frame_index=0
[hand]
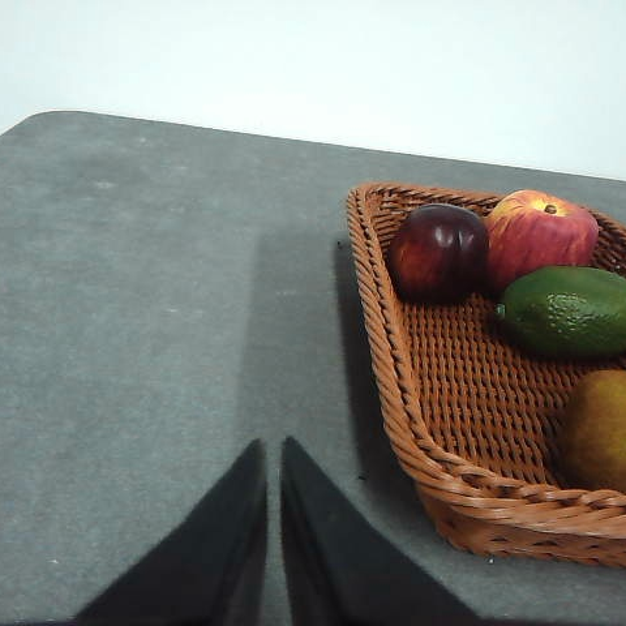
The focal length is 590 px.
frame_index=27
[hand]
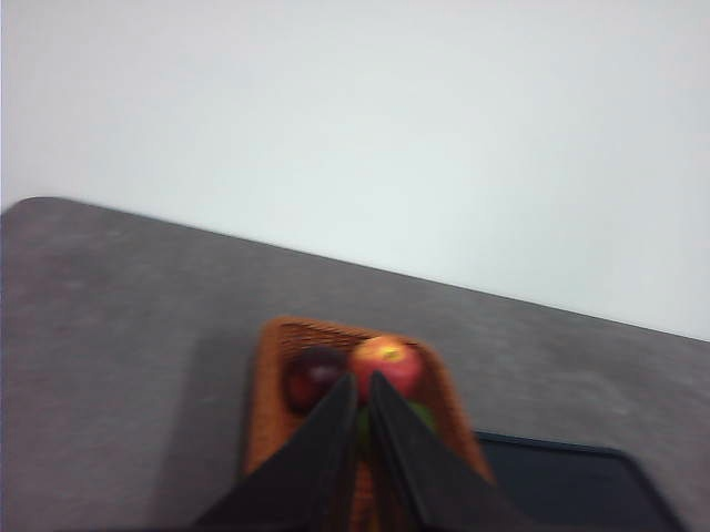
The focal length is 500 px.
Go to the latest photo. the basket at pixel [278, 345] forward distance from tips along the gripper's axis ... 0.329 m.
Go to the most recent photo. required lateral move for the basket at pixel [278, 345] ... Left.
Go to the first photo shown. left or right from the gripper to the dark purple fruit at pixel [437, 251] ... Right.
